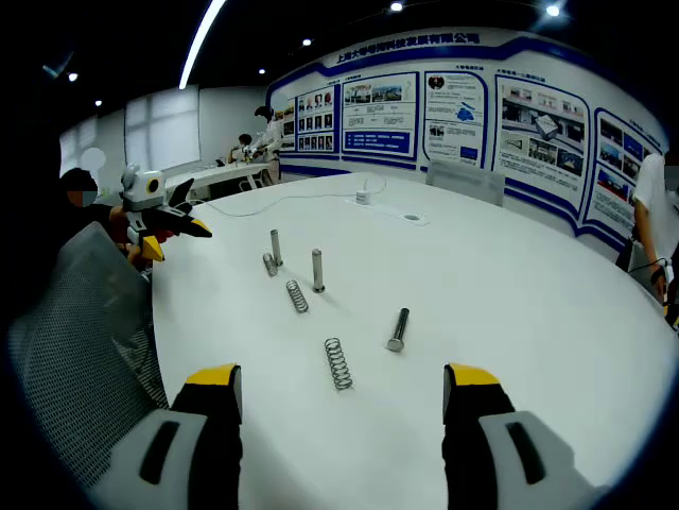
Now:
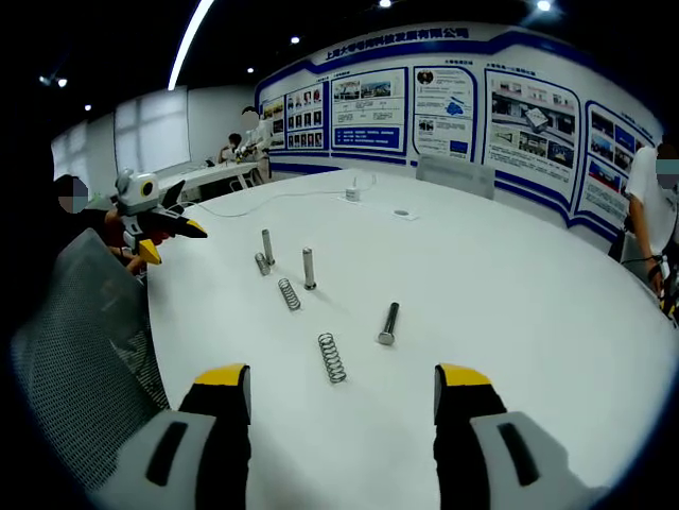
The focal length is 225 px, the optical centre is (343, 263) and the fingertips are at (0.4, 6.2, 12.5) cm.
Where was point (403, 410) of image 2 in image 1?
[410, 416]
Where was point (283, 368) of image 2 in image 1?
[287, 371]
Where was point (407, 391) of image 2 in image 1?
[415, 398]
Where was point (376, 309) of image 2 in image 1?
[384, 314]
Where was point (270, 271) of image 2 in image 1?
[277, 272]
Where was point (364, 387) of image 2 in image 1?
[370, 393]
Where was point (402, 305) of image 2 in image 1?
[411, 311]
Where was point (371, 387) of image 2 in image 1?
[378, 393]
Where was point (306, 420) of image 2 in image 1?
[308, 425]
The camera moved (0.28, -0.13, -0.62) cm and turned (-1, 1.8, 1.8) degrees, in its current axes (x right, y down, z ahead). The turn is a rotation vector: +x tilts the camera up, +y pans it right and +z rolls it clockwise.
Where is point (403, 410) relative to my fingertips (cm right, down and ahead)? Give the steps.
Match in image 1: (410, 416)
Lens distortion: too large to triangulate
Estimated depth ≈ 15.5 cm
Right of the camera ≈ 5.1 cm
Down from the camera ≈ 12.4 cm
Offset = (right, down, depth) - fingertips = (5.1, 12.4, 15.5) - (0.4, 6.2, 12.5) = (4.7, 6.2, 3.0) cm
Would the fingertips close on that exact spot? no
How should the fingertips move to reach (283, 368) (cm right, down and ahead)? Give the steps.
Match in image 1: (287, 371)
Lens distortion: small
Corrected for the turn = (287, 371) rotated by (1, -1.8, -1.8) degrees = (283, 369)
Shift in y = 369 - 368 = 1 px, too small to triangulate
Estimated depth ≈ 19.3 cm
Right of the camera ≈ -5.7 cm
Down from the camera ≈ 10.0 cm
Offset = (right, down, depth) - fingertips = (-5.7, 10.0, 19.3) - (0.4, 6.2, 12.5) = (-6.1, 3.8, 6.8) cm
Would the fingertips close on that exact spot? no
